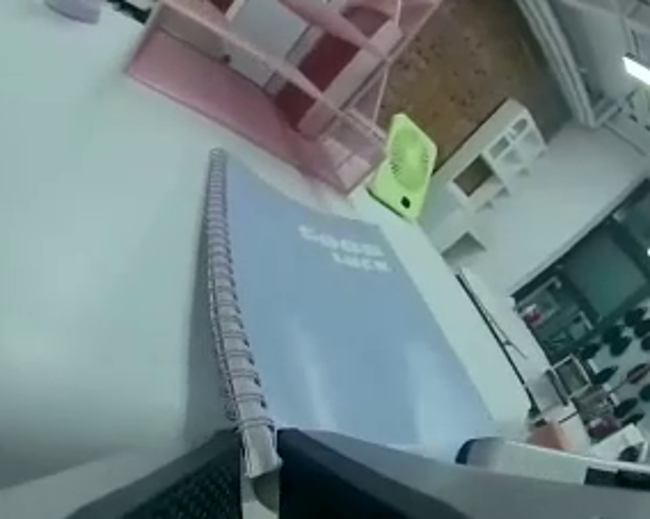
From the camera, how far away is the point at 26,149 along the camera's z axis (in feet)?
0.46

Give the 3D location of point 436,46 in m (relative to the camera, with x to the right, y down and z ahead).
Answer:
(1.047, -1.876, 2.829)

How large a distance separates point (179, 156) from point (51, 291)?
166 mm

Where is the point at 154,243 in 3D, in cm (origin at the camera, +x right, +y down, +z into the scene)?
(-9.0, -0.9, 16.8)

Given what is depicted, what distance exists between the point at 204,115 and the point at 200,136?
0.06m

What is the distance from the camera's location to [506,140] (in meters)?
3.51

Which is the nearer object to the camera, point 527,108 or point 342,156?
point 342,156

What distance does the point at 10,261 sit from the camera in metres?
0.10

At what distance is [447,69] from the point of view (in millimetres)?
3026

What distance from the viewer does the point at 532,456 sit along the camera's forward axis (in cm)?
14.5

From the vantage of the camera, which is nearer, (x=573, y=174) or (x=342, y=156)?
(x=342, y=156)

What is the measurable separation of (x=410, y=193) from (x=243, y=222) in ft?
1.56

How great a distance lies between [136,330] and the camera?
0.418ft

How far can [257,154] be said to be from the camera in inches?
14.26

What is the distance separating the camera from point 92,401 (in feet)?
0.32

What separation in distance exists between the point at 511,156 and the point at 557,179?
73.5 centimetres

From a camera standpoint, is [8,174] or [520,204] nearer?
[8,174]
